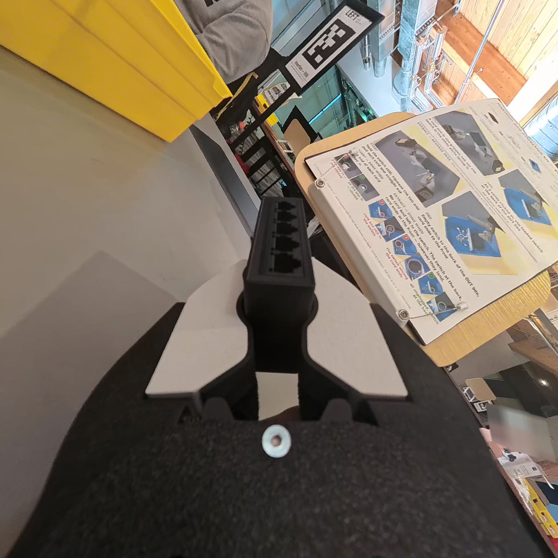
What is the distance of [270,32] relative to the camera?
893 mm

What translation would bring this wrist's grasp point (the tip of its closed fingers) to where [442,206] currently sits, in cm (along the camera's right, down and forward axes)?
(22.6, -9.0, 17.9)

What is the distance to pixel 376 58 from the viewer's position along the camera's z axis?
4.22 metres

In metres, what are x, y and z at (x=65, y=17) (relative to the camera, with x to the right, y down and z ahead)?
(-0.155, -0.189, 0.169)

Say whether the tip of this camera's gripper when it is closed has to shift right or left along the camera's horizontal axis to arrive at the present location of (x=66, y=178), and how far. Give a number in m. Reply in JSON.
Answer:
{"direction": "left", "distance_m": 0.144}

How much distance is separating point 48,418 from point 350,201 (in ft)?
1.09

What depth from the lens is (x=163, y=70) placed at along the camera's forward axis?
22.9cm

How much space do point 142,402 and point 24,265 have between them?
0.11 meters

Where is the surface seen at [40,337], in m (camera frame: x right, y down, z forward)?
(-0.106, 0.026, 0.104)

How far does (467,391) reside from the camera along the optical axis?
348.1 cm

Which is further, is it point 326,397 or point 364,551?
point 326,397

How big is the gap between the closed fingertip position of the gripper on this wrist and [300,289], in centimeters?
6.7

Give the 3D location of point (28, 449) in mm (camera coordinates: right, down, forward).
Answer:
(-91, 62, 85)

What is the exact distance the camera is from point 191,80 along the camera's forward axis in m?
0.25

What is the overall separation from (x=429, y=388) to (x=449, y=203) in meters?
0.35

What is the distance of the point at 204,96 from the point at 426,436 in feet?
1.16

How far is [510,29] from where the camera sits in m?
2.71

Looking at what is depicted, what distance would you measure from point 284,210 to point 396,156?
1.020 ft

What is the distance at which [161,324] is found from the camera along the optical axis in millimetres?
83

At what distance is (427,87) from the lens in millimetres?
3888

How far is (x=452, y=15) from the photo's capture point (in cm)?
317.1

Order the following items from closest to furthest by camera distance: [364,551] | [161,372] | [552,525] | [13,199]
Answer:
[364,551] → [161,372] → [13,199] → [552,525]

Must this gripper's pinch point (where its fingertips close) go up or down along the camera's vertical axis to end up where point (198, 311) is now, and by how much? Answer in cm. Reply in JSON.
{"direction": "down", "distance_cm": 2.2}

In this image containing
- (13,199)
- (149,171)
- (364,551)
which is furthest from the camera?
(149,171)

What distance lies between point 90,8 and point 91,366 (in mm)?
250

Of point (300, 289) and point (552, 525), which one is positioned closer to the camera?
point (300, 289)
